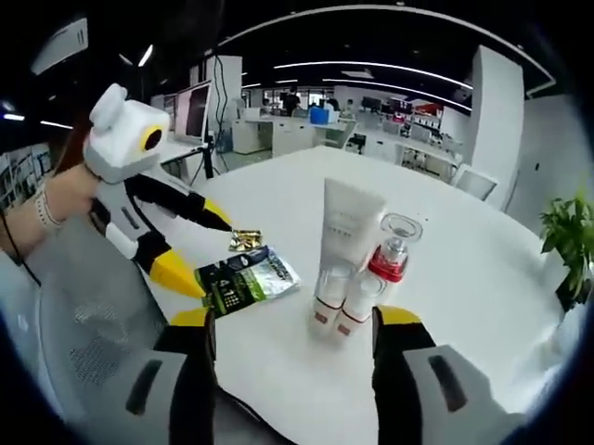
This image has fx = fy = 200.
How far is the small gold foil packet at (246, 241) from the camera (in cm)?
41.2
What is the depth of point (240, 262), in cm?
33.0
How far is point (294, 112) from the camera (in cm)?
369.8
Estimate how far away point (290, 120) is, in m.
2.805
